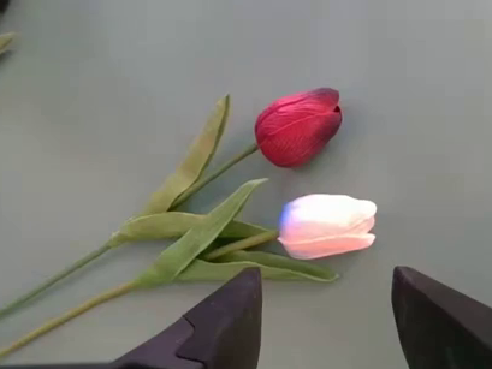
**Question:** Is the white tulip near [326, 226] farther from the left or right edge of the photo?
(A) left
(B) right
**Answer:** (A)

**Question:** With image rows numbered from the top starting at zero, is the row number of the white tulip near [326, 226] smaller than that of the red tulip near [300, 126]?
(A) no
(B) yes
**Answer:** (A)

